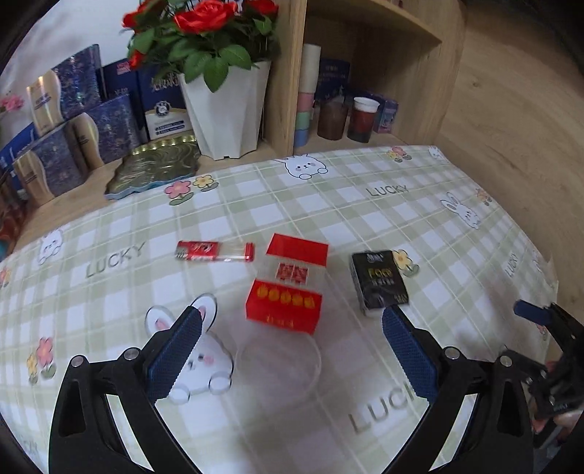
1. Which object has the greater depth, pixel (141,154) or the checked tablecloth located at (364,219)?
pixel (141,154)
2. Measured from the camera, is pixel (226,60) farther than pixel (286,107)? Answer yes or no.
no
3. Give a pixel on a black pack, and its distance along the optical axis in centimetres.
(377,282), 19.8 centimetres
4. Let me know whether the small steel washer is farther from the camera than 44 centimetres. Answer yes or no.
can't see any small steel washer
